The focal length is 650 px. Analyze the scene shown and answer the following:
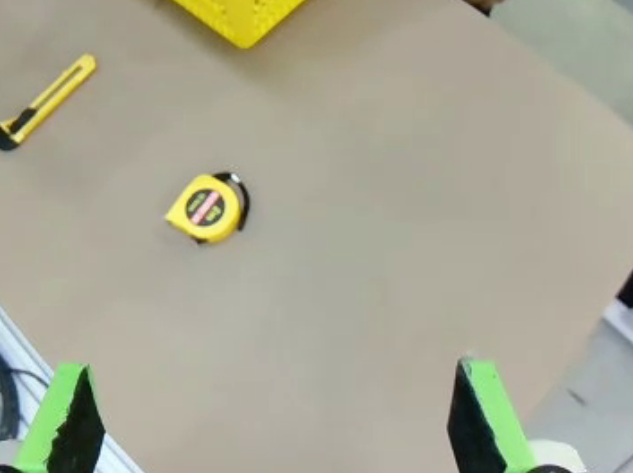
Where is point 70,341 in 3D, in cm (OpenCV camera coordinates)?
(-23.1, 10.3, 58.6)

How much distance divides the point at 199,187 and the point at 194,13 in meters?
0.21

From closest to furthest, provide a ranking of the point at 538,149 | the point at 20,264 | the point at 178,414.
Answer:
the point at 178,414, the point at 20,264, the point at 538,149

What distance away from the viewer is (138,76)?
26.58 inches

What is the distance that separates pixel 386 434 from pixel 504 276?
0.19 m

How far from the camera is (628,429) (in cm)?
146.4

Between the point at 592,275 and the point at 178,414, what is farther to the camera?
the point at 592,275

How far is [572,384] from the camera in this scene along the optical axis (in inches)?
59.25

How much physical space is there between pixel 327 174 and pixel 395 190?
0.07 meters

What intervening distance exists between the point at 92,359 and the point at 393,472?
0.29 metres

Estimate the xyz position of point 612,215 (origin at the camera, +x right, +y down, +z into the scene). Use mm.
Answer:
(306, -16, 628)

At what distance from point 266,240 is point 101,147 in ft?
0.66

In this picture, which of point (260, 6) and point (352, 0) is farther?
point (352, 0)

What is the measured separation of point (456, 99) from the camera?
0.67 meters

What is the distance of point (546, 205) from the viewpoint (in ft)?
2.07

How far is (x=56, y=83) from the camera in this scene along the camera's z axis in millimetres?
662

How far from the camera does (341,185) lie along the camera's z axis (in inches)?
25.03

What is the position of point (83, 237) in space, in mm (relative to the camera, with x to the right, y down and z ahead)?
(-230, 3, 618)

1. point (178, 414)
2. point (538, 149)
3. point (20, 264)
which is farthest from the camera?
point (538, 149)

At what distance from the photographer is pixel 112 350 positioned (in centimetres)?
58.4

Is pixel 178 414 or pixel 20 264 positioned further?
pixel 20 264

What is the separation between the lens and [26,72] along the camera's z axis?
67.7cm

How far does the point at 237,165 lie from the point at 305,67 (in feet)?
0.44
